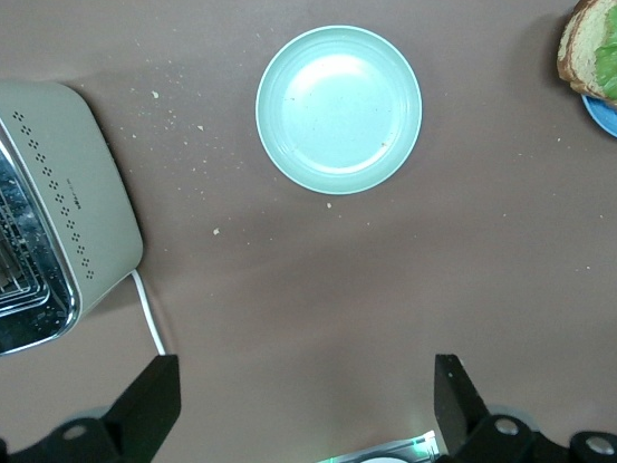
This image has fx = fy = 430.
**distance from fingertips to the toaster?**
The toaster is 32.6 centimeters away.

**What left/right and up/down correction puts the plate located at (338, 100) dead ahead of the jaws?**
Go 1.3 centimeters to the right and 15.1 centimeters up.

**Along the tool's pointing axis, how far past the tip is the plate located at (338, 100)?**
About 38.0 centimeters along the axis.

